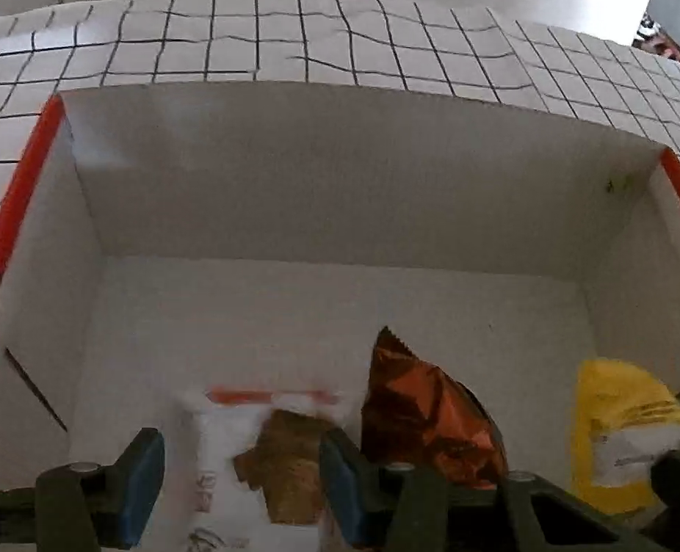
Distance of the orange-brown foil packet located at x=423, y=415 from the lens?
182mm
Along the viewing direction, how far away is the yellow packet located at x=614, y=423?
154mm
Let me check the distance from the yellow packet located at x=614, y=423 to point x=298, y=365.
143mm
Would you say the white snack packet located at x=225, y=445 lies more than 450mm from where the camera is? (yes/no)
No
From this vantage point, how far off is point x=298, y=365?
249mm
Work out which of point x=433, y=384 and point x=634, y=435 is closer to the camera.
Point x=634, y=435
